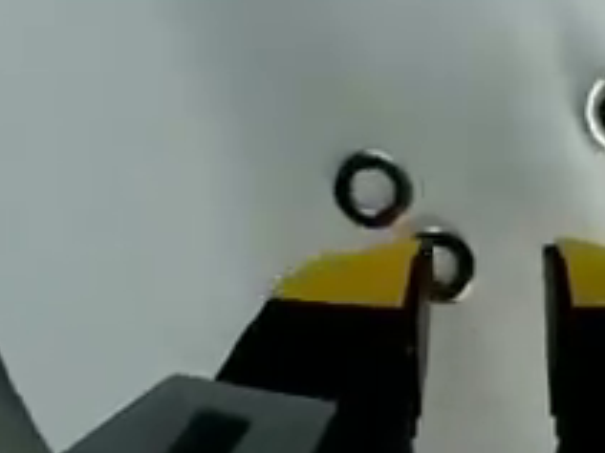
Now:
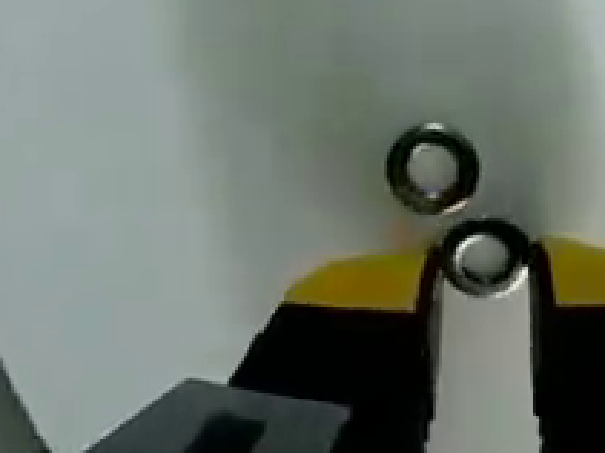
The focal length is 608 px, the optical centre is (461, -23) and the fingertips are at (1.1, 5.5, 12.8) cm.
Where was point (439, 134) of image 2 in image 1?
[375, 159]
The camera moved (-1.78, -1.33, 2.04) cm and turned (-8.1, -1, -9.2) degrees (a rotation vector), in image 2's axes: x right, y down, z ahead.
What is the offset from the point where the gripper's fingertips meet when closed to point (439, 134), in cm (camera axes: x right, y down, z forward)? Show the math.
Match in image 1: (375, 159)
Lens distortion: small
With the camera's turn undone = (375, 159) rotated by (8.1, 1, 9.2) degrees = (368, 54)
Shift in y = 54 - 134 = -80 px
Pixels from centre = 54 - (-23) = 77 px
Depth = (focal length * move down - pixels from centre * move ahead) / shift = (608 * (-1.33) - 77 * 2.04) / (-80) = (-808.64 - 157.08) / (-80) = -965.72 / (-80) = 12.1 cm
Right of the camera = (x - centre x) * depth / focal length = (439 - 461) * 12.1 / 608 = -0.4 cm
Down from the camera = (y - centre y) * depth / focal length = (134 - (-23)) * 12.1 / 608 = 3.1 cm
Offset = (right, down, depth) - fingertips = (-0.4, 3.1, 12.1) - (1.1, 5.5, 12.8) = (-1.5, -2.4, -0.7) cm
Is that point where the fingertips would close? no
